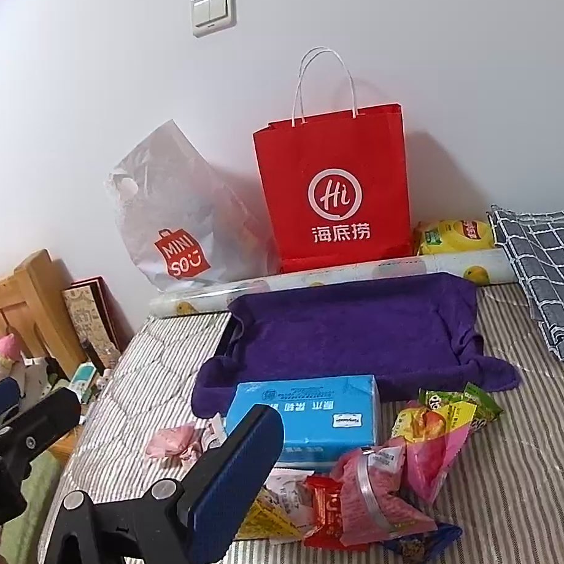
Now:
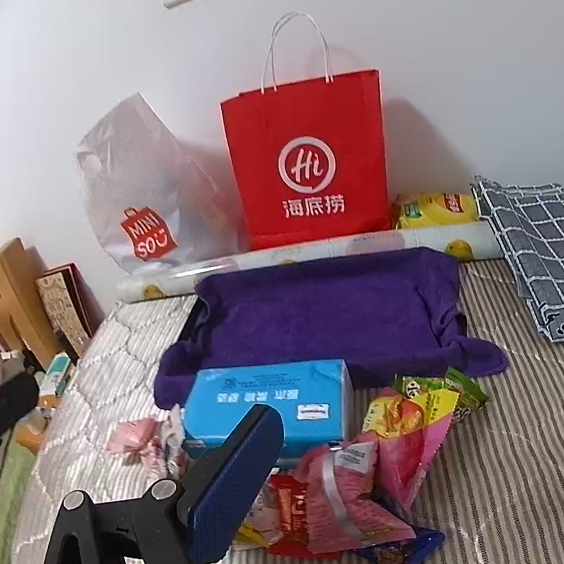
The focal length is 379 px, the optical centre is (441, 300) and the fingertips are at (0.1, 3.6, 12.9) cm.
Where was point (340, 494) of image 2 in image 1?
[372, 490]
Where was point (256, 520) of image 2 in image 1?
[293, 516]
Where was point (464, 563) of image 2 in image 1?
[479, 554]
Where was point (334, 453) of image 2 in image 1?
[367, 456]
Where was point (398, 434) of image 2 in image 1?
[423, 439]
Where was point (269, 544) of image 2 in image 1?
[304, 537]
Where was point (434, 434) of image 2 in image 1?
[454, 440]
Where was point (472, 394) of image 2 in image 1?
[488, 406]
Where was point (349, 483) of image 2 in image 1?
[380, 481]
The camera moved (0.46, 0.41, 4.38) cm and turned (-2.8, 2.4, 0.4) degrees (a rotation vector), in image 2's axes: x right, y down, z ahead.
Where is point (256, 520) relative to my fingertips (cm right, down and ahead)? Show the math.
Same point in image 1: (293, 516)
Lens distortion: too large to triangulate
Depth by eye ≈ 23.8 cm
Right of the camera ≈ -14.7 cm
Down from the camera ≈ 17.6 cm
Offset = (right, down, depth) − fingertips = (-14.7, 17.6, 23.8) − (0.1, 3.6, 12.9) = (-14.8, 14.0, 10.9) cm
Would closing now pinch that exact spot? no
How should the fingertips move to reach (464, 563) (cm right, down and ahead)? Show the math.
Same point in image 1: (479, 554)
Lens distortion: significant, but it mostly cancels in the depth
With the camera's turn undone = (479, 554) rotated by (2.8, -2.4, -0.4) degrees = (464, 527)
Shift in y = 527 − 563 = -36 px
Pixels from centre = 527 − 300 = 227 px
Depth = (focal length × move down − pixels from centre × move ahead) ÷ shift = (379 × 0.41 − 227 × 4.38) ÷ (-36) = (155.39 − 994.26) ÷ (-36) = -838.87 ÷ (-36) = 23.3 cm
Right of the camera ≈ 1.8 cm
Down from the camera ≈ 19.7 cm
Offset = (right, down, depth) − fingertips = (1.8, 19.7, 23.3) − (0.1, 3.6, 12.9) = (1.7, 16.1, 10.4) cm
Would closing now pinch that exact spot? no
